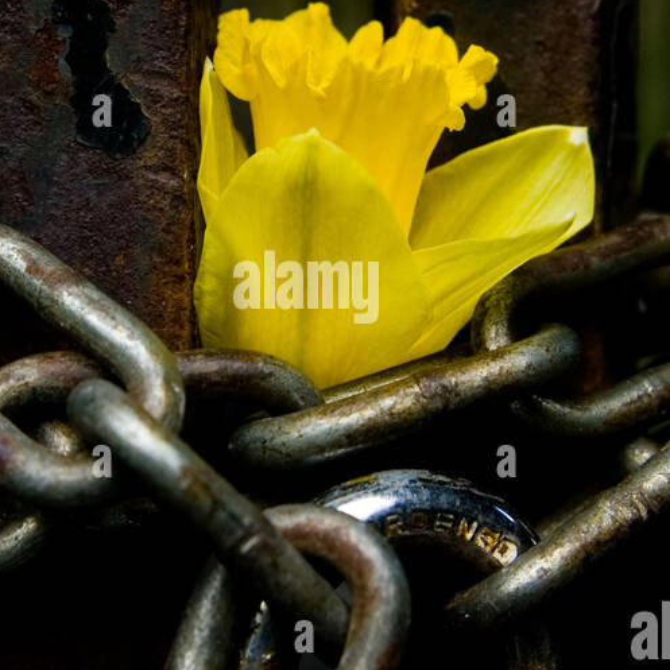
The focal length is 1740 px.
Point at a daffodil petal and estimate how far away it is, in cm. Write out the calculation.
Location: (302, 235)
Edges: (244, 162), (376, 368)
Size in pixels = sqrt((376 - 244)**2 + (368 - 162)**2) = 245 px
Actual size ~ 3.2 cm
Distance = focal length * actual size / size in pixels = 1740 * 3.2 / 245 = 22.7 cm
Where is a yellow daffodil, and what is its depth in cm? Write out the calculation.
Location: (364, 193)
Edges: (204, 205), (593, 178)
Size in pixels = sqrt((593 - 204)**2 + (205 - 178)**2) = 390 px
Actual size ~ 5.2 cm
Distance = focal length * actual size / size in pixels = 1740 * 5.2 / 390 = 23.2 cm
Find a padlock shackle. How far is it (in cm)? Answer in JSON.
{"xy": [518, 649], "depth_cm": 23.5}
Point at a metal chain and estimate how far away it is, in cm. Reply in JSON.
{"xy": [271, 441], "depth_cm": 21.6}
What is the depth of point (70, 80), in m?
0.232
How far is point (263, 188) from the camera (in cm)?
22.2
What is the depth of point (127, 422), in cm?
19.9
